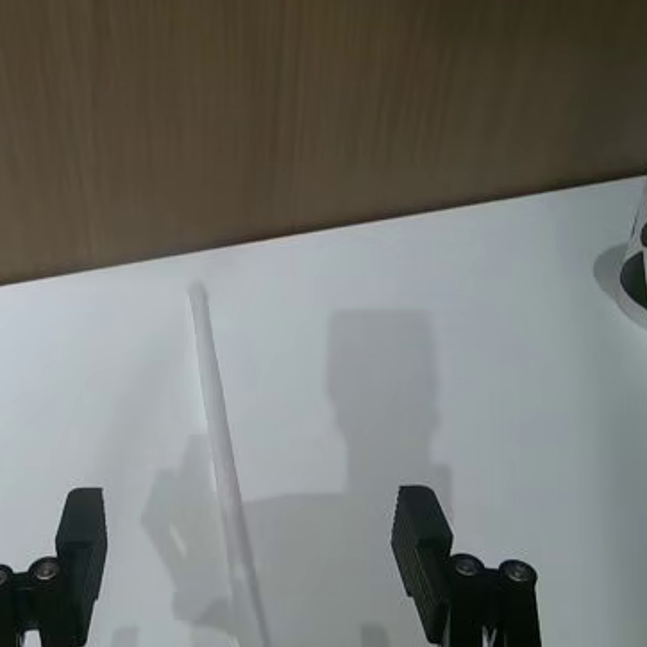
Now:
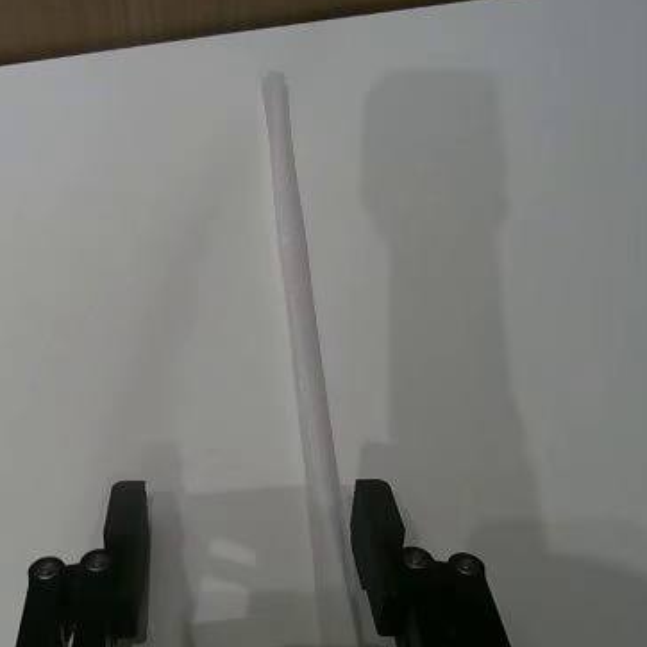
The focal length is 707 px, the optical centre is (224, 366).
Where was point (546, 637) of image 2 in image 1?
[401, 645]
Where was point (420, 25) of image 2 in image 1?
[303, 246]
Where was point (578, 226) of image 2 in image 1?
[419, 372]
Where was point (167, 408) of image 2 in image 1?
[123, 510]
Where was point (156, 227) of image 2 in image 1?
[113, 390]
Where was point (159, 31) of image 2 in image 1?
[114, 258]
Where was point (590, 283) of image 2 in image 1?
[428, 409]
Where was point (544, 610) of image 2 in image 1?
[400, 627]
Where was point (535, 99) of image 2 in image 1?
[386, 290]
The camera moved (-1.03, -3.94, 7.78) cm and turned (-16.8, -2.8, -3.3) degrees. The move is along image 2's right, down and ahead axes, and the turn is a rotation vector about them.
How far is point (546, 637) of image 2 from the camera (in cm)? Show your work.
In image 1: (401, 645)
Lens distortion: small
Without the rotation = (401, 645) rotated by (16.8, 2.8, 3.3) degrees = (415, 436)
Disparity in y = 436 - 637 = -201 px
Pixels from centre = 436 - 366 = 70 px
Depth = (focal length * move down - pixels from centre * move ahead) / disparity = (707 * (-3.94) - 70 * 7.78) / (-201) = (-2785.58 - 544.6) / (-201) = -3330.18 / (-201) = 16.6 cm
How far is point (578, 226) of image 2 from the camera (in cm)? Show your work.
In image 1: (419, 372)
Lens distortion: small
Without the rotation = (419, 372) rotated by (16.8, 2.8, 3.3) degrees = (471, 171)
Disparity in x = 471 - 578 = -107 px
Pixels from centre = 471 - 224 = 247 px
Depth = (focal length * move right - pixels from centre * move ahead) / disparity = (707 * (-1.03) - 247 * 7.78) / (-107) = (-728.21 - 1921.66) / (-107) = -2649.87 / (-107) = 24.8 cm
